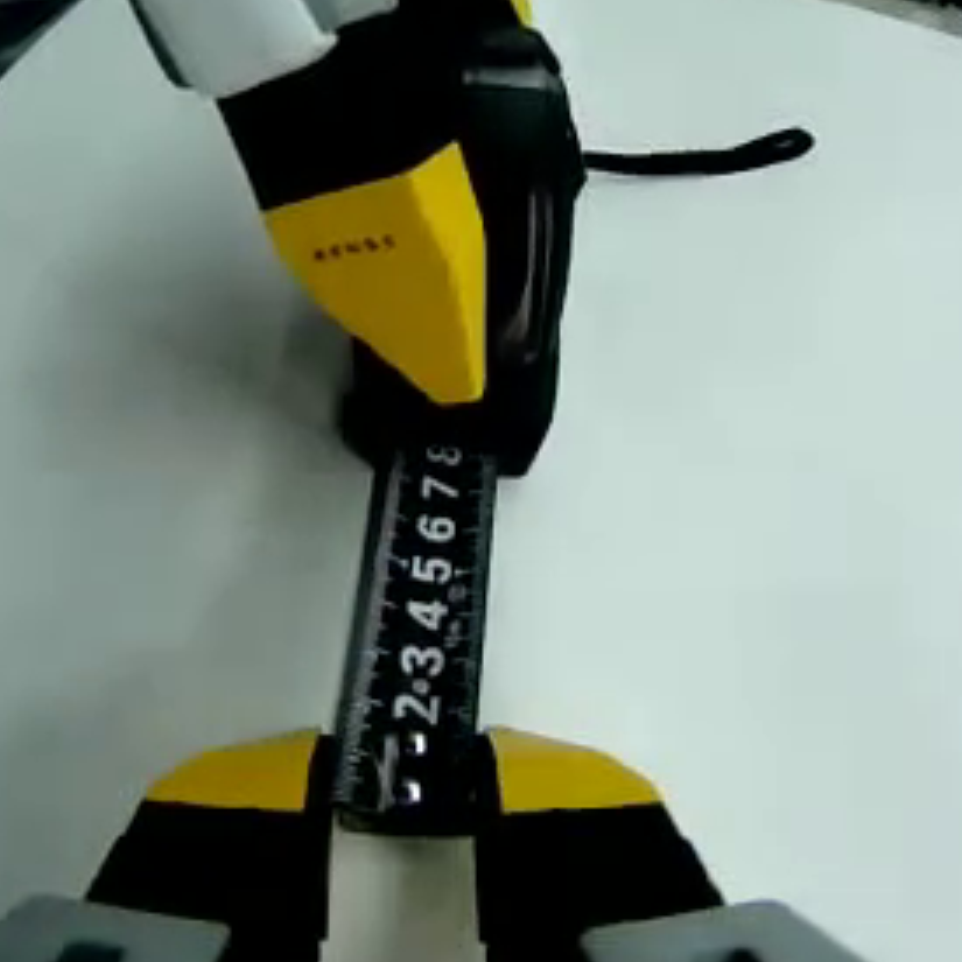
### would the black tape measure be more than 1 cm across
[a] No
[b] Yes
[b]

### Please tell me the depth of the black tape measure as seen from the camera.
[a] 13.9 cm
[b] 9.3 cm
[a]

